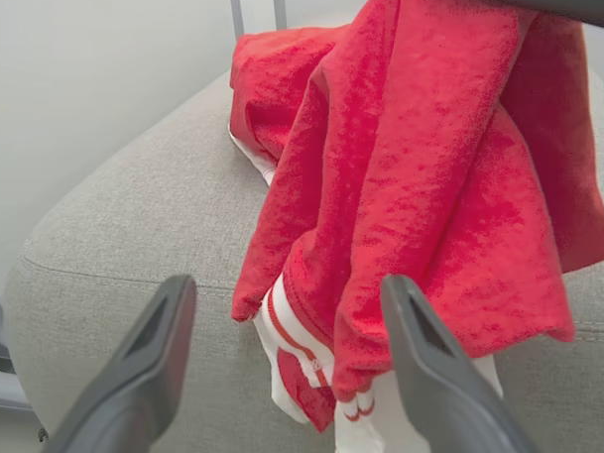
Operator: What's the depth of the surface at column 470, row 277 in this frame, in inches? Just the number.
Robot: 5.7
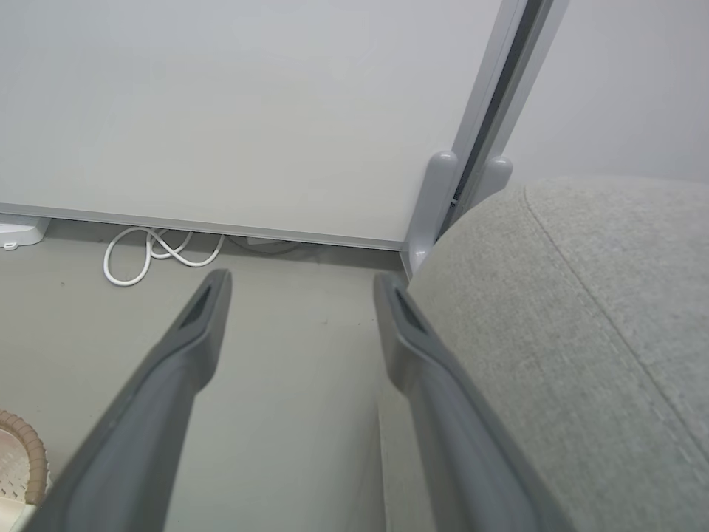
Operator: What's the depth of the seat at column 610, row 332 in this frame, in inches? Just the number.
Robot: 5.9
